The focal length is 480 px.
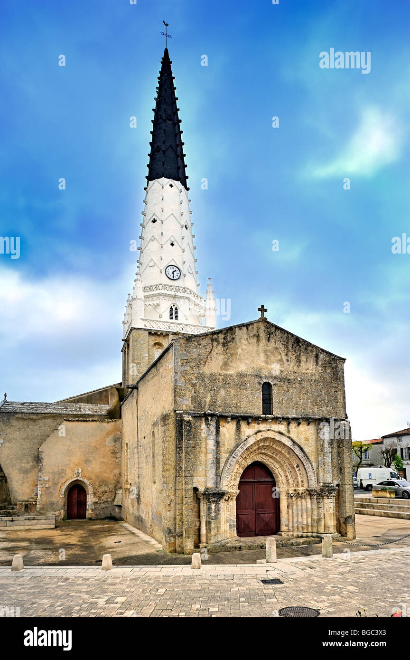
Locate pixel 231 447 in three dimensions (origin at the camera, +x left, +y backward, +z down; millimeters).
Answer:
(-886, -16141, 3937)

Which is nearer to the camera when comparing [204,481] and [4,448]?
[204,481]

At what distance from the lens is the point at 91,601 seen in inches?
387

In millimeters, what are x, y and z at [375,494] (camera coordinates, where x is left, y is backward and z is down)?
(-10792, -30422, 10430)

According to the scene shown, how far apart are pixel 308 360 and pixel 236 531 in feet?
22.1

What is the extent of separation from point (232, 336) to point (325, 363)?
4.18m

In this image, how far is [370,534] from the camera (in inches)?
737

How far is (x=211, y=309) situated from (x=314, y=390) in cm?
1924

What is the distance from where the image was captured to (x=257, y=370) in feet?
57.0

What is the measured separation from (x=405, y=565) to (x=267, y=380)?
7.08 m

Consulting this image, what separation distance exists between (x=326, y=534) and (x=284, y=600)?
5.97m

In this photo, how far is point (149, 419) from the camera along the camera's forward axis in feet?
65.0

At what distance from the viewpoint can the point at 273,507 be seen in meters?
17.6

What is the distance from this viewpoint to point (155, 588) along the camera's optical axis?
10781 millimetres

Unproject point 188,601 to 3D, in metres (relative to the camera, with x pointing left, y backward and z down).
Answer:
(0.34, -9.70, 5.49)

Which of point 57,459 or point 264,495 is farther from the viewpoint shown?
point 57,459

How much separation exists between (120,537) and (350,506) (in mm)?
9070

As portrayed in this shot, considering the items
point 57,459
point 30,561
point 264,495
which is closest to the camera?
point 30,561

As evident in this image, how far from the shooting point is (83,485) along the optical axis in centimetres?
2666

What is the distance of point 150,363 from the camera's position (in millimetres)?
31438

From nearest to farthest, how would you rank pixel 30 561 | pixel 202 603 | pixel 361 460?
pixel 202 603 → pixel 30 561 → pixel 361 460

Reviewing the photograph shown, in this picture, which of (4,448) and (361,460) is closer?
(4,448)

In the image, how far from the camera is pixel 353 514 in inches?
688
